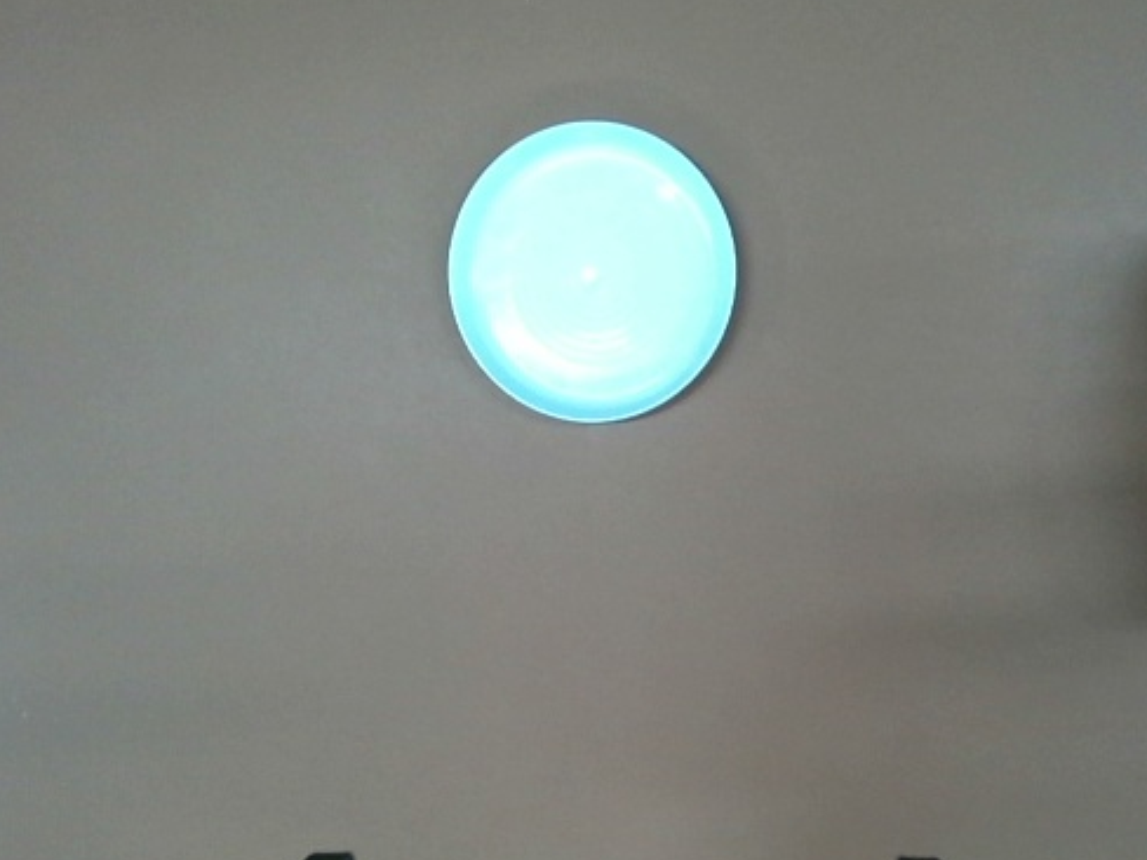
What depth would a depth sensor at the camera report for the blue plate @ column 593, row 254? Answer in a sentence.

From the lens, the blue plate @ column 593, row 254 is about 59.0 cm away.

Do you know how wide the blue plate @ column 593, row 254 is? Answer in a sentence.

For the blue plate @ column 593, row 254, the width is 18.4 cm.

